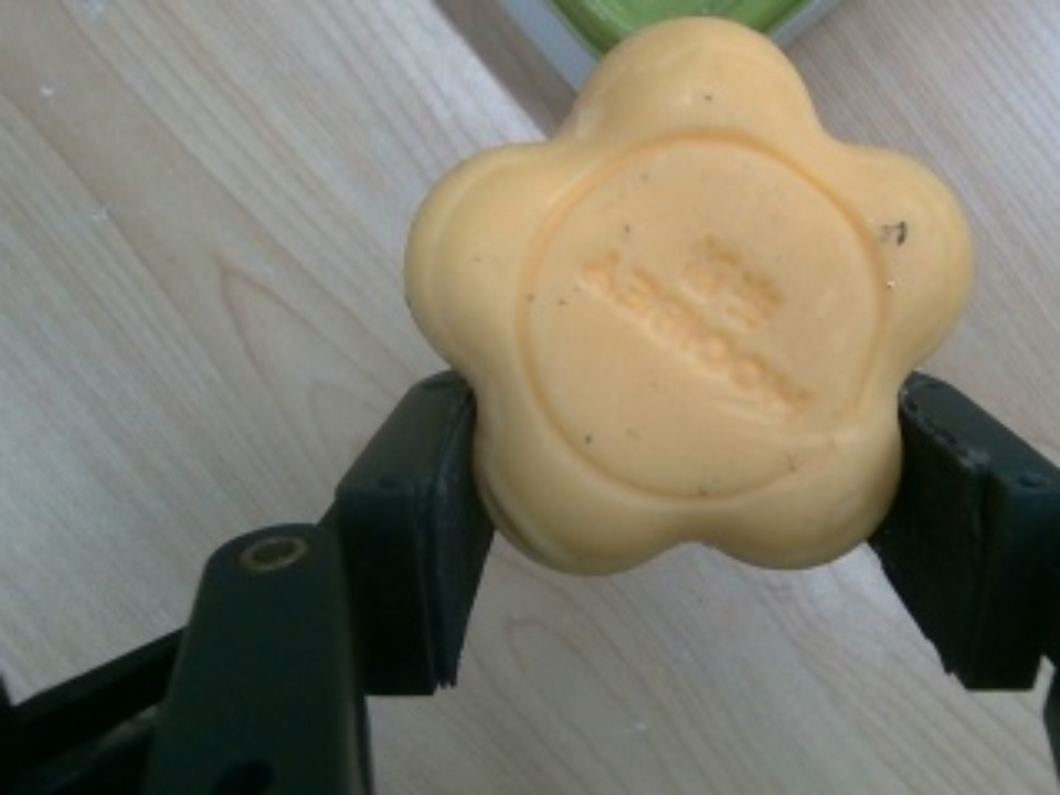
<question>Set the gripper width for the yellow flower-shaped soap bar at column 690, row 269: how wide is it? [mm]</question>
<answer>57 mm.</answer>
